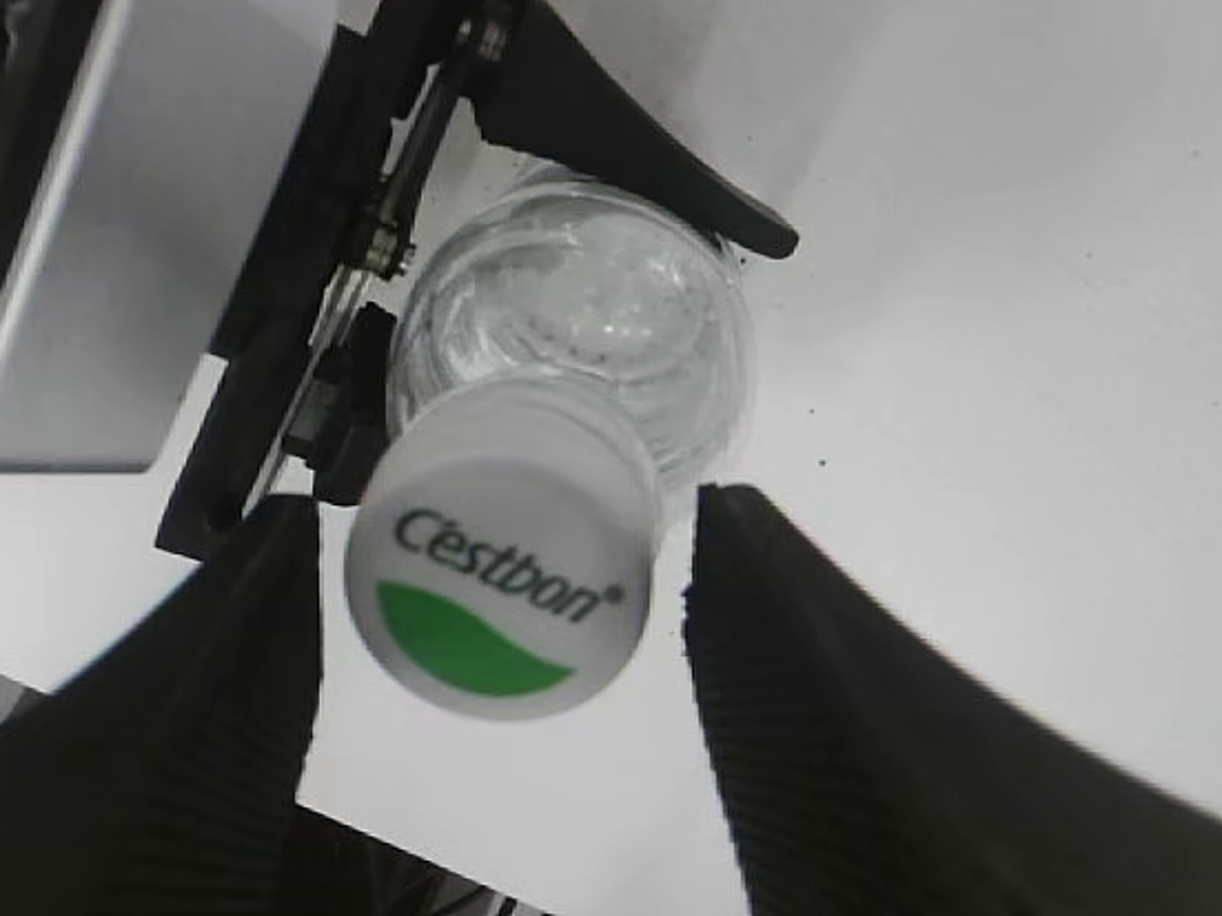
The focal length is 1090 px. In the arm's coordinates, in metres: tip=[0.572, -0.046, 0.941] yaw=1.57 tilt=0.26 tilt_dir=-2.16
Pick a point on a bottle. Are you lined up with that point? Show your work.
Bottle: pixel (520, 617)
Spot straight below the gripper: (507, 571)
Offset right in the picture ~ 0.004 m
Offset up in the picture ~ 0.001 m
Picture right, in the arm's axes = (cos(yaw), sin(yaw)) = (cos(1.57), sin(1.57)) = (0.001, 1.000)
Picture up, in the arm's axes = (-sin(yaw), cos(yaw)) = (-1.000, 0.001)
Move = offset right * picture right + offset up * picture up = 0.004 * (0.001, 1.000) + 0.001 * (-1.000, 0.001) = (-0.001, 0.004) m
Target = tip + move = (0.572, -0.046) + (-0.001, 0.004) = (0.571, -0.042) m
Length of the move = sqrt((-0.001)**2 + 0.004**2) = 0.004 m
Lined up (within 0.02 m)? 0.004 < 0.02, so yes
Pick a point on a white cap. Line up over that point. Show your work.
White cap: pixel (504, 537)
Spot straight below the gripper: (507, 571)
Offset right in the picture ~ 0.002 m
Offset up in the picture ~ 0.009 m
Picture right, in the arm's axes = (cos(yaw), sin(yaw)) = (cos(1.57), sin(1.57)) = (0.001, 1.000)
Picture up, in the arm's axes = (-sin(yaw), cos(yaw)) = (-1.000, 0.001)
Move = offset right * picture right + offset up * picture up = 0.002 * (0.001, 1.000) + 0.009 * (-1.000, 0.001) = (-0.009, 0.002) m
Target = tip + move = (0.572, -0.046) + (-0.009, 0.002) = (0.563, -0.044) m
Length of the move = sqrt((-0.009)**2 + 0.002**2) = 0.009 m
Lined up before the move (within 0.02 m)? 0.009 < 0.02, so yes
